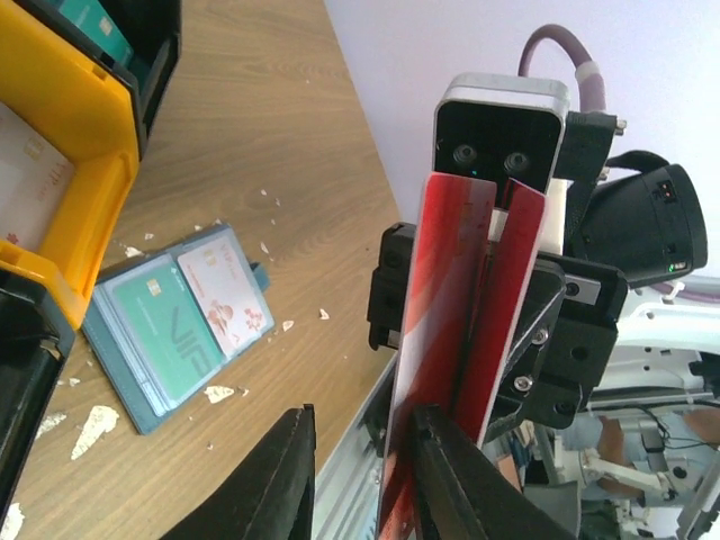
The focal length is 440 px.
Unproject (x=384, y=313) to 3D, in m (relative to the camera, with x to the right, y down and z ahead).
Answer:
(0.012, 0.018, 0.205)

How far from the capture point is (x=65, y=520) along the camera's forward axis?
23.9 centimetres

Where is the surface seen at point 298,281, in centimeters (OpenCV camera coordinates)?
(-6.4, 0.8, 47.4)

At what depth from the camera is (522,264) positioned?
0.256 feet

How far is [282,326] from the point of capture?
17.15 inches

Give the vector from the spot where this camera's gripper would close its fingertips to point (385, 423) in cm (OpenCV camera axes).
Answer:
(3.2, 14.9, 44.9)

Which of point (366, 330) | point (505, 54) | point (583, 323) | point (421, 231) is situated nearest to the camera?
point (421, 231)

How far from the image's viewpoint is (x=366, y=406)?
534 mm

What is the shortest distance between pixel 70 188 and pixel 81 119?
0.043 metres

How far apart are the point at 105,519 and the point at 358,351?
332 millimetres

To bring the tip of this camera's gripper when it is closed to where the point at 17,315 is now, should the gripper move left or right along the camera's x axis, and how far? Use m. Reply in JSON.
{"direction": "left", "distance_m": 0.149}

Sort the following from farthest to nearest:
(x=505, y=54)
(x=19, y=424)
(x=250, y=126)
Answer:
(x=505, y=54) → (x=250, y=126) → (x=19, y=424)

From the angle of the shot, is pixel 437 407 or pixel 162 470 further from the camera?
pixel 162 470

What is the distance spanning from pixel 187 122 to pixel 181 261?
13.6 centimetres

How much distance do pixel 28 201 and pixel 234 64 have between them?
0.942 feet

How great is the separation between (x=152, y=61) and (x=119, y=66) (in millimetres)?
92

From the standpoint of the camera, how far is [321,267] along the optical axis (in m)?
0.519

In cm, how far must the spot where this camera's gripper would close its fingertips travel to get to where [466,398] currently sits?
2.4

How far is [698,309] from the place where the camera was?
1.042 feet

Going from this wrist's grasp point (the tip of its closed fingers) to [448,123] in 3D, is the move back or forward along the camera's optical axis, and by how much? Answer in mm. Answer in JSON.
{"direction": "forward", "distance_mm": 55}

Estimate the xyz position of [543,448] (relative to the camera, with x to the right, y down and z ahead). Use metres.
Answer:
(0.586, 0.549, 1.385)

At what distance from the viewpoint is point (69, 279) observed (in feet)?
0.734

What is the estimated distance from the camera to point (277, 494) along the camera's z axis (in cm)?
6.7

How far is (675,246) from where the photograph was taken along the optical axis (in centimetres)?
21.3

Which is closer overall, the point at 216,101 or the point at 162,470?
the point at 162,470

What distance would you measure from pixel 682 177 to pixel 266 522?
0.810ft

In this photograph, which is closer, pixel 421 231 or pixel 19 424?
pixel 421 231
